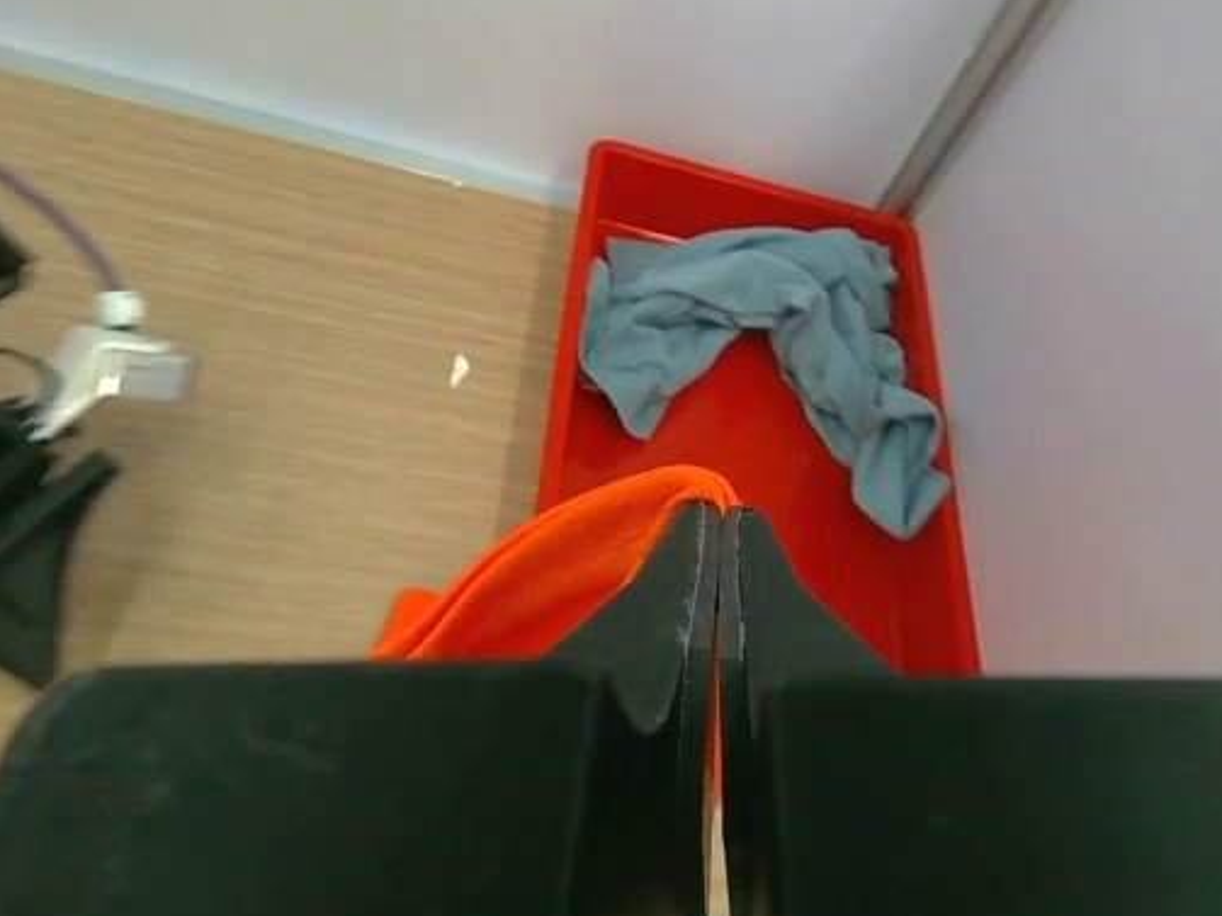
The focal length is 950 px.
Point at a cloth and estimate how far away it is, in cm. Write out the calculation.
Location: (671, 304)
Edge pixels: (591, 276), (934, 407)
Apparent size = sqrt((934 - 591)**2 + (407 - 276)**2) = 367 px
Physical size ~ 26.7 cm
Depth = focal length * physical size / apparent size = 950 * 26.7 / 367 = 69.1 cm
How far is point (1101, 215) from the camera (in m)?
0.591
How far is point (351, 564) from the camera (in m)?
0.587
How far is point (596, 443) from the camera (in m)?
0.689
